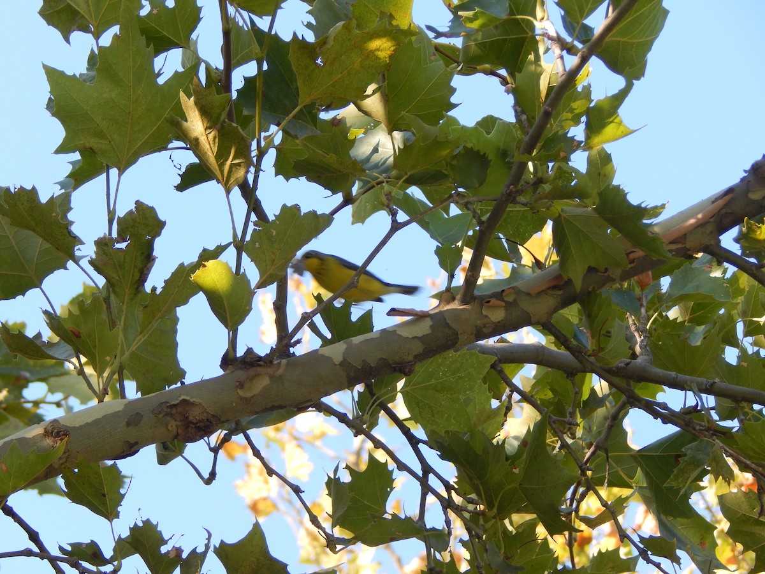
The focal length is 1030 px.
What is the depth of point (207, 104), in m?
0.82
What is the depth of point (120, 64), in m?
0.84
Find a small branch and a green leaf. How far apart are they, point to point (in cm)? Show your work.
Small branch: pixel (295, 491), depth ~ 97.2 cm
Green leaf: pixel (343, 62), depth ~ 84.9 cm
Gap across the image ~ 38.1 cm
Depth gap = 97.2 - 84.9 = 12.3 cm
Straight-line distance = sqrt(gap across the image**2 + depth gap**2) = sqrt(38.1**2 + 12.3**2) = 40.0 cm
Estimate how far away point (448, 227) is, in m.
1.16
